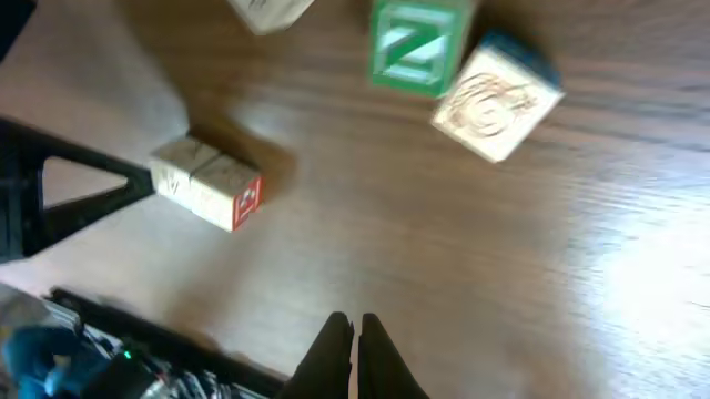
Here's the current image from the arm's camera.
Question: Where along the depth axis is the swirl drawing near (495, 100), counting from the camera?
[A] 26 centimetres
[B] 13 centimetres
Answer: B

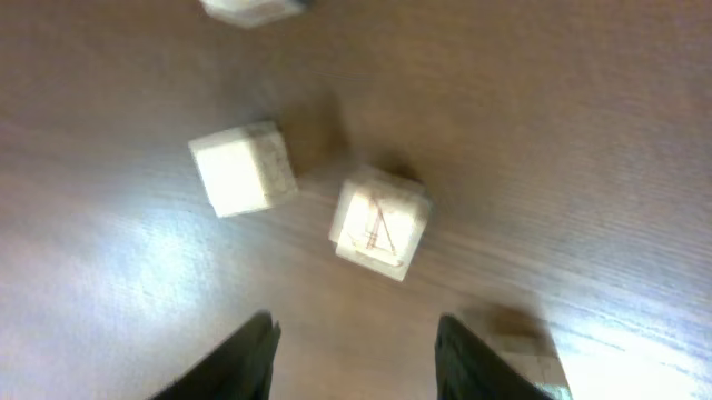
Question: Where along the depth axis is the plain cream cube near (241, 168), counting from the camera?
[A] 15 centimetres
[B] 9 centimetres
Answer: A

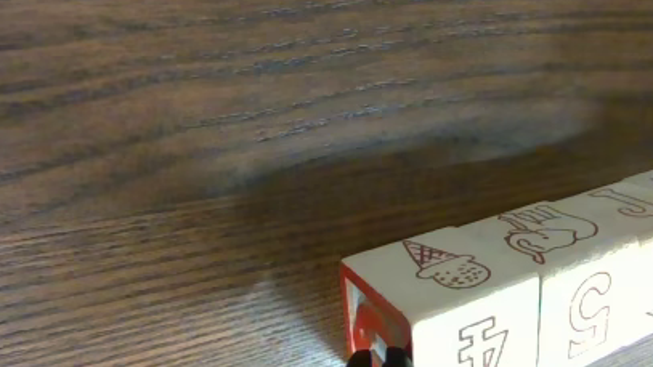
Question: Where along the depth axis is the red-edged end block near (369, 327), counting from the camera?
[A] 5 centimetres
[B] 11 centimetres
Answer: B

